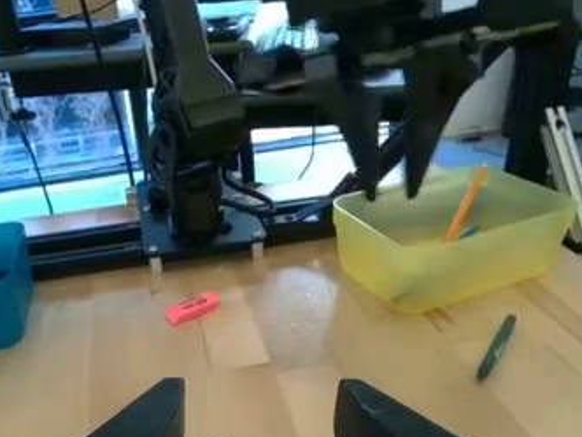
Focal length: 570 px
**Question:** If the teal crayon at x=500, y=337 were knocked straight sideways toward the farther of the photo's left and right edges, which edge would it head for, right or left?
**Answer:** left

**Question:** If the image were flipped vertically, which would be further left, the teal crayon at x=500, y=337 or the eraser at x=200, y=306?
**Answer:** the eraser

